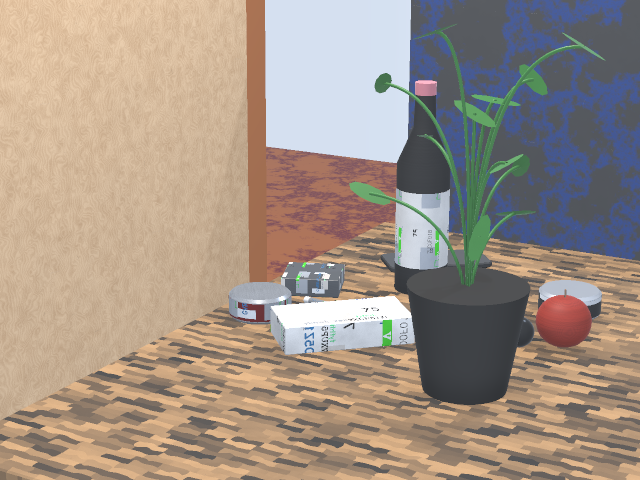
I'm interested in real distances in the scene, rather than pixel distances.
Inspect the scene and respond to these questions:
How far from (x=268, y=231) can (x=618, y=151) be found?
3.555 m

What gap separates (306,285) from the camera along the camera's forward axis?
1841 mm

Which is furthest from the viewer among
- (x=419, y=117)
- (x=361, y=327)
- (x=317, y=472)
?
(x=419, y=117)

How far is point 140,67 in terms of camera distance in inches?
80.03

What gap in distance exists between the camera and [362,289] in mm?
1878

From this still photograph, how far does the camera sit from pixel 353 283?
1.904 metres

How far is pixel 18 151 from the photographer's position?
5.959 feet

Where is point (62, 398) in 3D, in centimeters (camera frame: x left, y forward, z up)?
(29.7, 149.5, -18.3)

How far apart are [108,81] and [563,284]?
0.745 metres

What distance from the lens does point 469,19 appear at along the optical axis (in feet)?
7.140

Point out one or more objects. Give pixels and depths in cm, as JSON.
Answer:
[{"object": "can", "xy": [257, 301], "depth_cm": 172.3}, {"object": "box", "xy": [314, 279], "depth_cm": 183.7}]

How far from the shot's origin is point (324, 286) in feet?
6.029

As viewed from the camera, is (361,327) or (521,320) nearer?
(521,320)

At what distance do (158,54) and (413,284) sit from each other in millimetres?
763

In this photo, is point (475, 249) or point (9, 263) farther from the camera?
point (9, 263)

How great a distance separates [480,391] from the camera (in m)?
1.477

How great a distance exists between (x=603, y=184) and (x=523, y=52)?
10.02 inches

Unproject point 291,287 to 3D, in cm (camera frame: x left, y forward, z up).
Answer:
(4.1, 184.5, -6.8)
